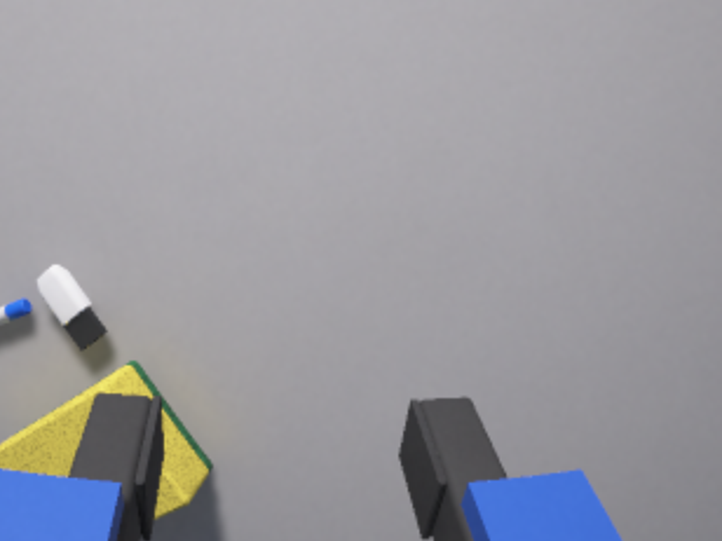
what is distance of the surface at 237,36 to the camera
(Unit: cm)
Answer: Roughly 26.7 cm.
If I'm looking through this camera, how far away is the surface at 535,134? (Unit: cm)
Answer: The camera is 26.6 cm from the surface at 535,134.
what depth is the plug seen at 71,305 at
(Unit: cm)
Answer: 29.1 cm from the camera.
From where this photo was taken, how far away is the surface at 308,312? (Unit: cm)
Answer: Roughly 29.2 cm.
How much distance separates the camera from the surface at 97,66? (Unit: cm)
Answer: Roughly 27.5 cm from the viewpoint.
